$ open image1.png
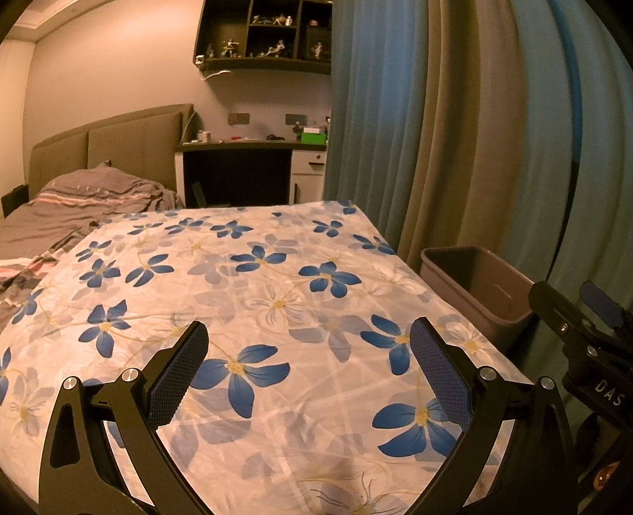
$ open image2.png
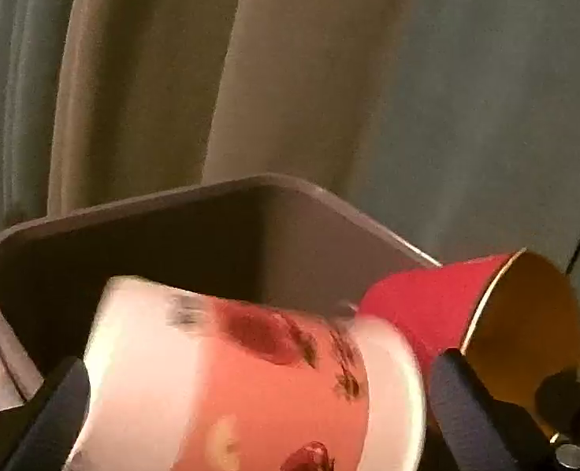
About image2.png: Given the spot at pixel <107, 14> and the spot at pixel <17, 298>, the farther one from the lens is the spot at pixel <107, 14>.
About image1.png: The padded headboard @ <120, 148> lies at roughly 129cm from the camera.
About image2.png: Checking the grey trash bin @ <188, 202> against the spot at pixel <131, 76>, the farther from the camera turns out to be the spot at pixel <131, 76>.
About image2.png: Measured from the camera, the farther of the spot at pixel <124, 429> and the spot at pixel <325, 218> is the spot at pixel <325, 218>.
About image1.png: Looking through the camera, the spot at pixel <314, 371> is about 25cm away.
